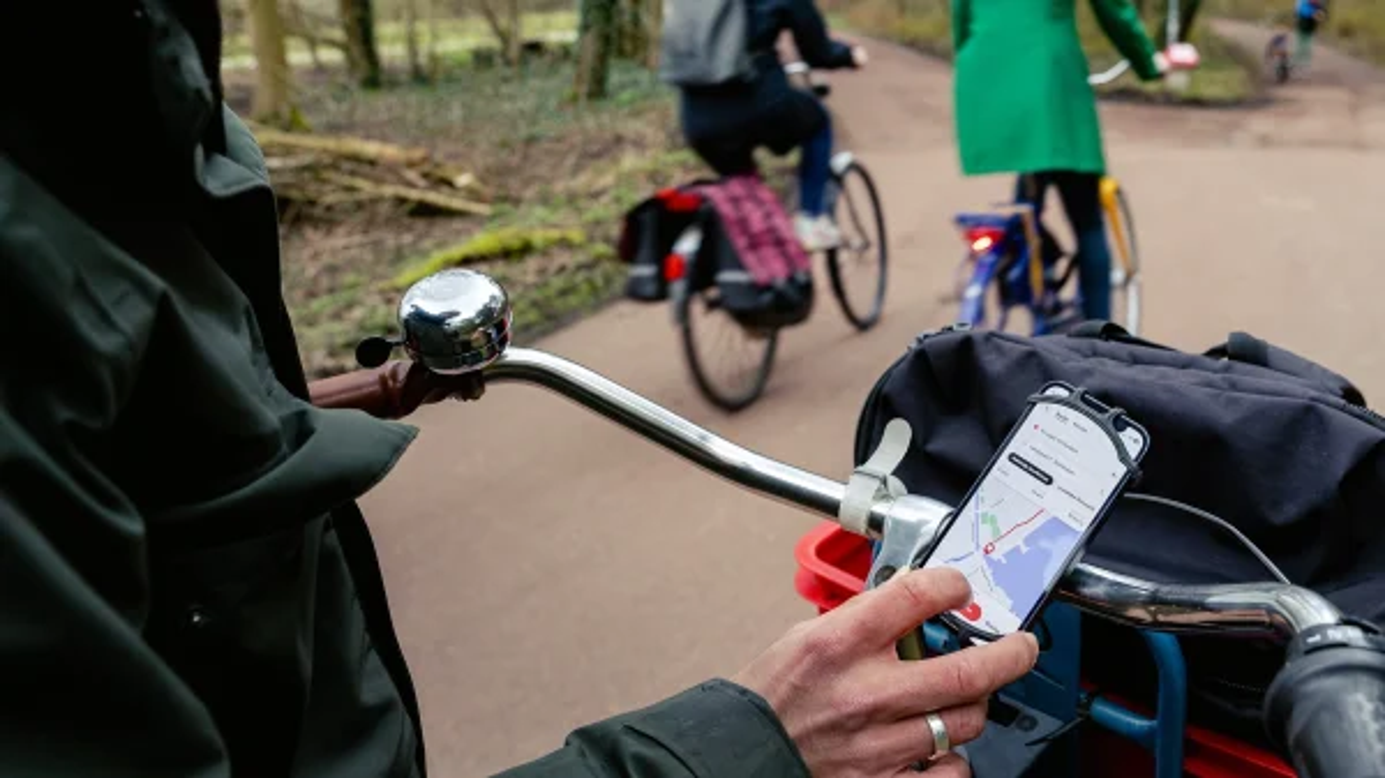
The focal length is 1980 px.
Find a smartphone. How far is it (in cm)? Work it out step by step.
Position in the image: (1037, 509)
Edges: (959, 631), (1104, 405)
Apparent span = sqrt((1104 - 959)^2 + (631 - 405)^2) = 269 px
Actual span: about 13.1 cm
Depth = focal length * actual span / apparent span = 1980 * 13.1 / 269 = 96.4 cm
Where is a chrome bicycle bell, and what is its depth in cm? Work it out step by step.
Position in the image: (455, 322)
Edges: (400, 326), (513, 315)
Apparent span = sqrt((513 - 400)^2 + (326 - 315)^2) = 114 px
Actual span: about 6.3 cm
Depth = focal length * actual span / apparent span = 1980 * 6.3 / 114 = 109.4 cm
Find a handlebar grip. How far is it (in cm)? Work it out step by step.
Position in the image: (393, 389)
Edges: (310, 393), (483, 384)
Apparent span = sqrt((483 - 310)^2 + (393 - 384)^2) = 173 px
Actual span: about 10.2 cm
Depth = focal length * actual span / apparent span = 1980 * 10.2 / 173 = 116.7 cm
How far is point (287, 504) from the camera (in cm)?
87.7
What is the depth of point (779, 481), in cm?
109.9
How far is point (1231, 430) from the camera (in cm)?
104.7
